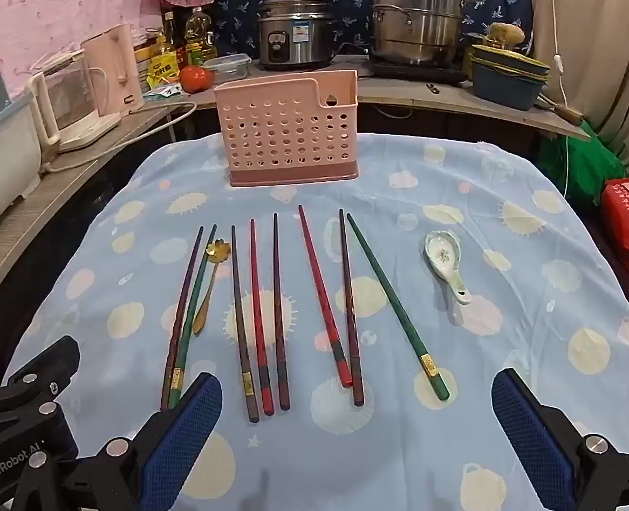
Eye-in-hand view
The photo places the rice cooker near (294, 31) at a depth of 0.867 m.
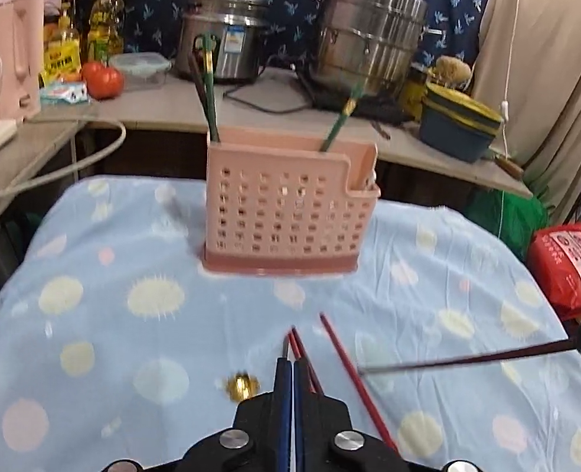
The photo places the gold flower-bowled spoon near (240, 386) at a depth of 0.283 m.
